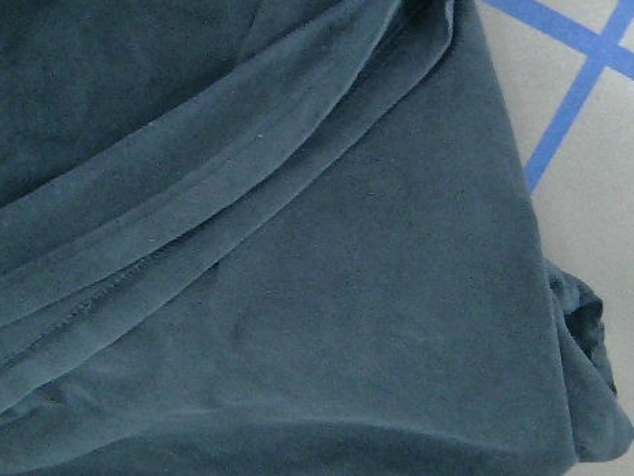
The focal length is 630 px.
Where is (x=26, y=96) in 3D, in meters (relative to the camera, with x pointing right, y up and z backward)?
(-0.126, 0.062, -0.275)

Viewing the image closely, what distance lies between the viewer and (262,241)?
294 mm

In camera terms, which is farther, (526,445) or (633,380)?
(633,380)

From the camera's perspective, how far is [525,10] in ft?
0.933

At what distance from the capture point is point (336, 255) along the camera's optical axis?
29.5 centimetres

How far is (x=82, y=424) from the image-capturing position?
319 mm

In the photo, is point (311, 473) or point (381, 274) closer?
point (381, 274)

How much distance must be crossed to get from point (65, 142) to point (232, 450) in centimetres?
17.9

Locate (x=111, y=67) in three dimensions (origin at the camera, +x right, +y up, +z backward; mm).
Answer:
(-89, 74, -276)

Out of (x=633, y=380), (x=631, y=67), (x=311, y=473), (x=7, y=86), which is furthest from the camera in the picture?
(x=633, y=380)

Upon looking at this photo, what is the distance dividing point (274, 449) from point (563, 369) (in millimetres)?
153

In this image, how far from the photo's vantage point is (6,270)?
0.284 m

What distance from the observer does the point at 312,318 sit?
0.298m

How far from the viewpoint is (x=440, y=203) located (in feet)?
0.947

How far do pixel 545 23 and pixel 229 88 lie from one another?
0.143 meters

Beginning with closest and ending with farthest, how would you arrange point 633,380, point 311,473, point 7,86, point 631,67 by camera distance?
point 7,86, point 631,67, point 311,473, point 633,380

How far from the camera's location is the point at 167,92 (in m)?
0.282

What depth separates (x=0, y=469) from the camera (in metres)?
0.327

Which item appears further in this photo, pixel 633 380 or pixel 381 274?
pixel 633 380

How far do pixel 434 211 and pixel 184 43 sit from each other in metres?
0.133

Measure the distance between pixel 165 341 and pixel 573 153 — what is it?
215 millimetres

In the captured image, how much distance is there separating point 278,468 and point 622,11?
0.277 meters

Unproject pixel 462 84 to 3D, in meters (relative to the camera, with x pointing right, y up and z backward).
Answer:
(0.062, 0.066, -0.277)
